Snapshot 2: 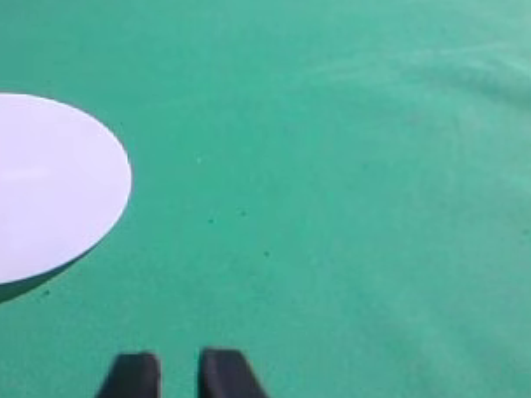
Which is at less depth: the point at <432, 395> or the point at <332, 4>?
point at <432, 395>

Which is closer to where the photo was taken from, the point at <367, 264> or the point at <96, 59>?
point at <367, 264>

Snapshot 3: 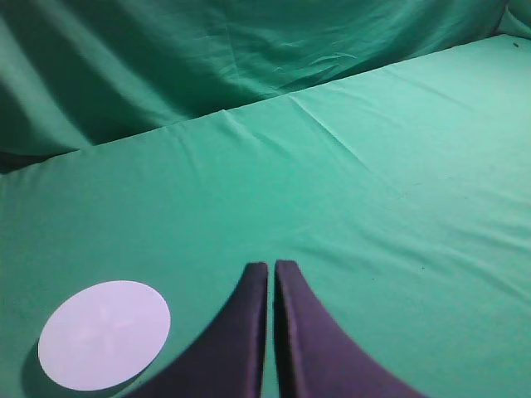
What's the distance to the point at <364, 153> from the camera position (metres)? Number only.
0.601

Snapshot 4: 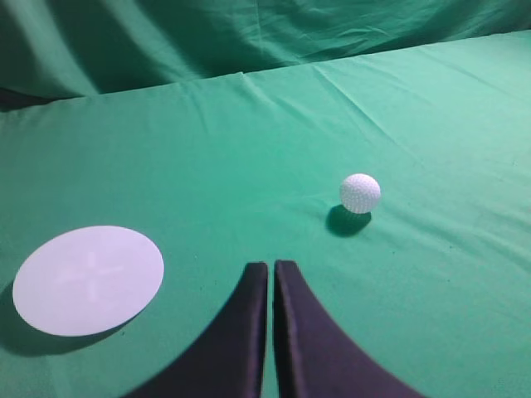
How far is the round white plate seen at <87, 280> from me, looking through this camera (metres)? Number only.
0.347

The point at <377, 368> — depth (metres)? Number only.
0.069

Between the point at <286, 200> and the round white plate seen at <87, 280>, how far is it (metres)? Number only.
0.203

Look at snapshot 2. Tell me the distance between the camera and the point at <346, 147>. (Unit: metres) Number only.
0.356

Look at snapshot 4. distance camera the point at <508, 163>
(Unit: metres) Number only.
0.474

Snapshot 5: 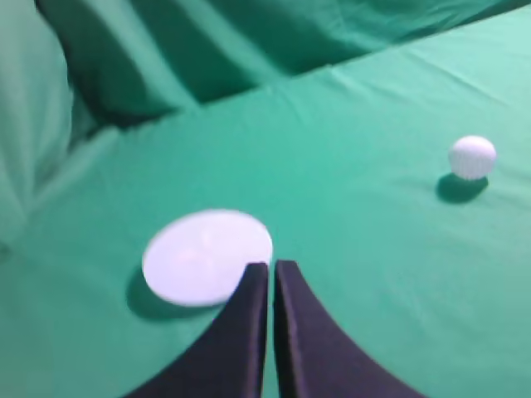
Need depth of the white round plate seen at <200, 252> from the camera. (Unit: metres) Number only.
0.380

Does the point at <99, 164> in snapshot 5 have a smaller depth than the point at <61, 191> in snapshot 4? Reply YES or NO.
NO

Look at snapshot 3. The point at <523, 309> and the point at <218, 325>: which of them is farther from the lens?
point at <523, 309>

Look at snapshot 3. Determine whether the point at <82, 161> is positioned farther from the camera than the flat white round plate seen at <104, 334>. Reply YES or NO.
YES

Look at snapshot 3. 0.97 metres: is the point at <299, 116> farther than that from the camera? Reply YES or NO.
NO

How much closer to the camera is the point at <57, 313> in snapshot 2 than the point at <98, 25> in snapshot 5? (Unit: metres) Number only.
0.340

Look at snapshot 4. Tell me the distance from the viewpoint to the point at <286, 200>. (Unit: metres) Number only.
0.435

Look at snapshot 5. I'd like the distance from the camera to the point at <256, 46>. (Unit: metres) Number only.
0.723

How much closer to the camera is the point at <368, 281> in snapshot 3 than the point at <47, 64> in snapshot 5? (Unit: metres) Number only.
0.195

